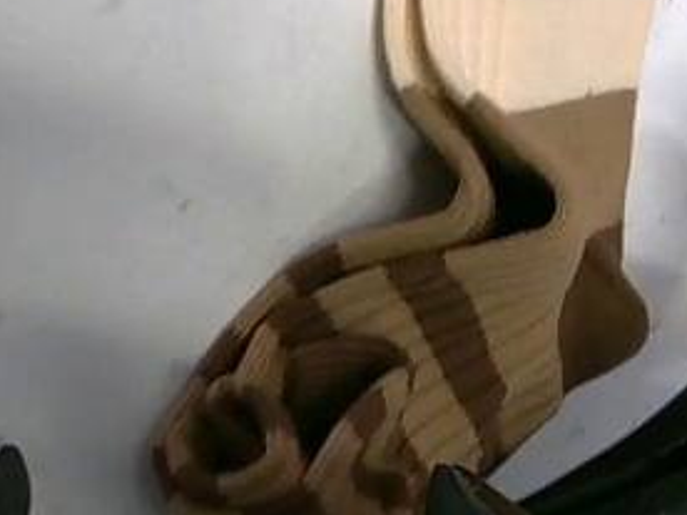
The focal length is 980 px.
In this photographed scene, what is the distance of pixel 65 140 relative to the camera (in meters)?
0.142

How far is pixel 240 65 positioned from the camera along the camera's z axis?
6.34 inches

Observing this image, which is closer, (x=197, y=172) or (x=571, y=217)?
(x=197, y=172)

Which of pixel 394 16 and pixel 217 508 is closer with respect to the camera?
pixel 217 508

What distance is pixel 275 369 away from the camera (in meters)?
0.169

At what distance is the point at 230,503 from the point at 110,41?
7.2 centimetres

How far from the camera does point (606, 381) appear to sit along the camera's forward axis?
10.40 inches

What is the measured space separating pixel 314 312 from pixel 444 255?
27mm

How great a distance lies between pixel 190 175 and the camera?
0.521ft

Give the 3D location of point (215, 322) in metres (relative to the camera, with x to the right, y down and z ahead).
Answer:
(-0.022, 0.011, 0.169)

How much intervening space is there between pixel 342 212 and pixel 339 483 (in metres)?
0.053

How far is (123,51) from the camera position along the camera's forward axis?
146mm

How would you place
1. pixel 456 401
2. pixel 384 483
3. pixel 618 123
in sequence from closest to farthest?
pixel 384 483
pixel 456 401
pixel 618 123

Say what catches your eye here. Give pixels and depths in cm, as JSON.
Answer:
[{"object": "stubby coil", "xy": [329, 471], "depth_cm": 15.4}]

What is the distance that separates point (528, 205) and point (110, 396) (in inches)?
3.63

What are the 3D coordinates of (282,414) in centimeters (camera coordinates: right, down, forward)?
(-1.0, 2.5, 15.2)

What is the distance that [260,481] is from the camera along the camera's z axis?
0.145m

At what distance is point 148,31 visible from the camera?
0.486ft
